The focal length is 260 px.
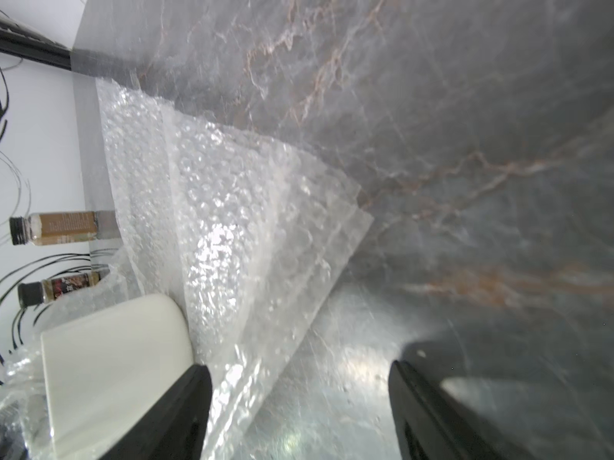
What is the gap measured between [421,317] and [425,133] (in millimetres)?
58

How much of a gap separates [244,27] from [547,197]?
0.15 metres

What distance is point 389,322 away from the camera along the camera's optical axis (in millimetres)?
98

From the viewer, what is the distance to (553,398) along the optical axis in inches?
2.74

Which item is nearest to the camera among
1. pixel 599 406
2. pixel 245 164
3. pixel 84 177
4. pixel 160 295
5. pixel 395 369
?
pixel 599 406

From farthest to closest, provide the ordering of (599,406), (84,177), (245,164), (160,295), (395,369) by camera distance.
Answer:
(84,177) → (160,295) → (245,164) → (395,369) → (599,406)

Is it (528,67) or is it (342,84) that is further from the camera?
(342,84)

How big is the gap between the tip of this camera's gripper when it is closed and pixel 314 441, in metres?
0.06

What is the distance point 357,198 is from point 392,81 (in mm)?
40

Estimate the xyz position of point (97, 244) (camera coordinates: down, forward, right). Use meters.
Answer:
(0.025, 0.470, -0.392)

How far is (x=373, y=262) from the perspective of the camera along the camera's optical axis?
0.330 ft

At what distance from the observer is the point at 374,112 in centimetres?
9.5

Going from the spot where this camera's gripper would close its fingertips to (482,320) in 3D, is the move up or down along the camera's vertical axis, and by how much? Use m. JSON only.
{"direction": "up", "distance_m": 0.025}

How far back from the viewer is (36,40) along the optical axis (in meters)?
0.49

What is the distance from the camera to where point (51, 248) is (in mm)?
543

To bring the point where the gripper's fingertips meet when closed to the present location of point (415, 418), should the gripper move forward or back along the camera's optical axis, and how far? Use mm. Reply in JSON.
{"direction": "back", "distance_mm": 18}

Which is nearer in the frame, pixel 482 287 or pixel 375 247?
pixel 482 287

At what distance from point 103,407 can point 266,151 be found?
0.19 meters

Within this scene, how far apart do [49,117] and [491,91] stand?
776mm

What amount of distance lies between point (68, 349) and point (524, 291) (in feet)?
0.81

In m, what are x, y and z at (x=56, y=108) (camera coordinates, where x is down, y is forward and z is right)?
(-0.244, 0.536, -0.538)

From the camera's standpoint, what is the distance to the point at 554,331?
0.224ft

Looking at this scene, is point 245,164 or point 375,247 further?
point 245,164

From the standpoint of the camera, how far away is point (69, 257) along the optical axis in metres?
0.56

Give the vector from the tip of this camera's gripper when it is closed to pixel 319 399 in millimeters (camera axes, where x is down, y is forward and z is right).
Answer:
(26, 30, 8)

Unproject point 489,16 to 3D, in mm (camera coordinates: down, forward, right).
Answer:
(-54, 71, 50)

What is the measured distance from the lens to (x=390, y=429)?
0.333 ft
